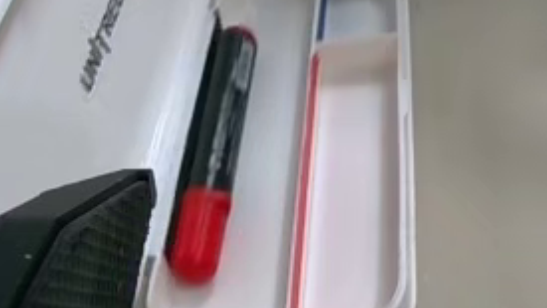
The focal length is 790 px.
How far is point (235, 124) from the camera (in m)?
0.28
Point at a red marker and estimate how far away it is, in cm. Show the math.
Position in the image: (213, 167)
Edge pixels: (191, 150), (237, 160)
Size in pixels = sqrt((237 - 191)^2 + (160 - 150)^2) = 47 px
Actual size ≈ 1.6 cm
Distance = focal length * actual size / size in pixels = 790 * 1.6 / 47 = 26.9 cm
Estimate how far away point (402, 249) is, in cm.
24.4
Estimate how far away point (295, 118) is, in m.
0.30
